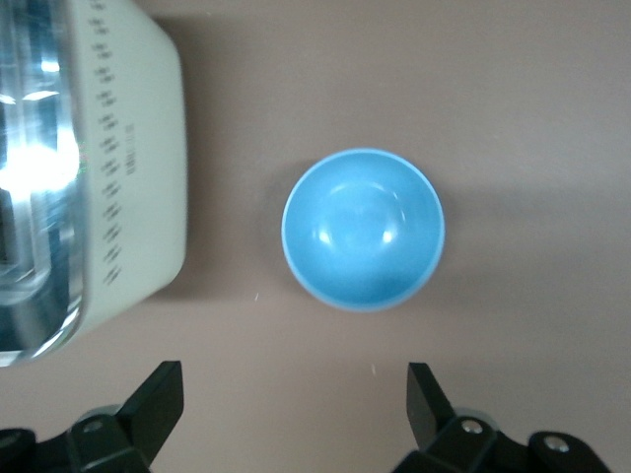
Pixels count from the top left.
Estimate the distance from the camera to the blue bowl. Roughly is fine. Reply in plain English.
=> Roughly 36 cm.
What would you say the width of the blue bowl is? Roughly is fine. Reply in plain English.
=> That'd be about 14 cm.
